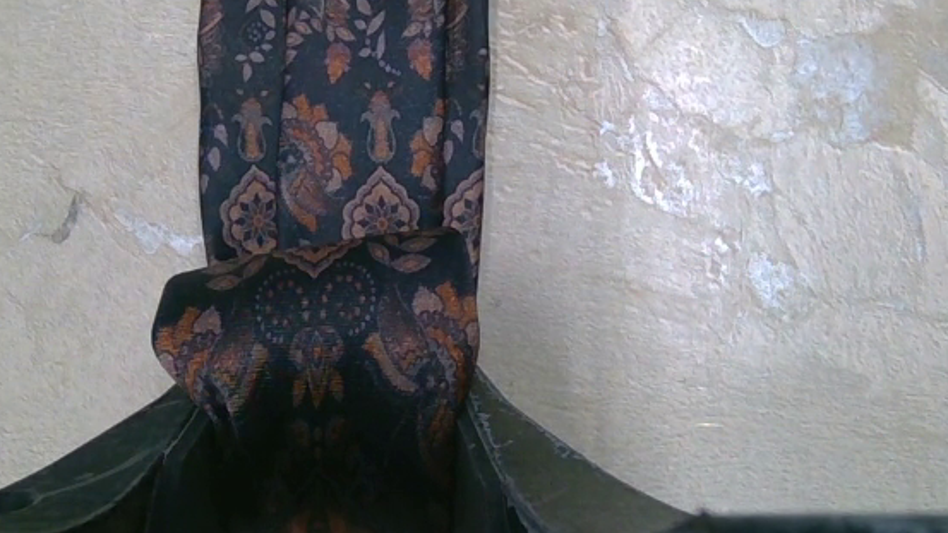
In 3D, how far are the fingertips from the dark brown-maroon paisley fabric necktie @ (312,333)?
3.7 cm.

